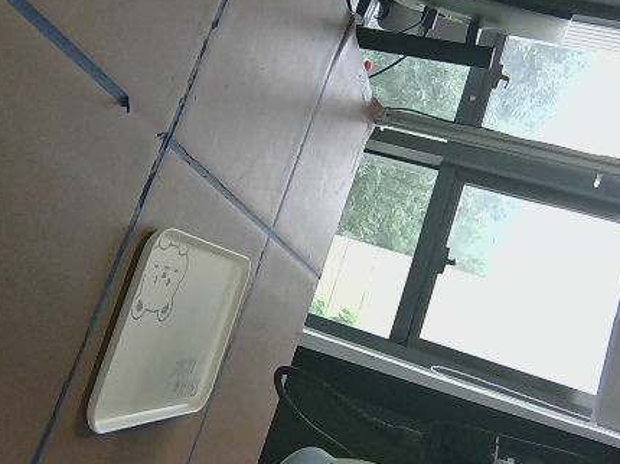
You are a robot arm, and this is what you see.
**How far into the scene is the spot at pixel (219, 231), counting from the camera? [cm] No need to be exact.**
87 cm

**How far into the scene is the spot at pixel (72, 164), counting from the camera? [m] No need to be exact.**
0.54 m

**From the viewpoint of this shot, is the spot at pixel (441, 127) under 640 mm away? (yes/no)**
No

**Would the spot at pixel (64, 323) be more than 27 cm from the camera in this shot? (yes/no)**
Yes

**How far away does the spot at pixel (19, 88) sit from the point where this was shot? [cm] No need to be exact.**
46 cm

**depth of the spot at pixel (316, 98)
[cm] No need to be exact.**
109 cm

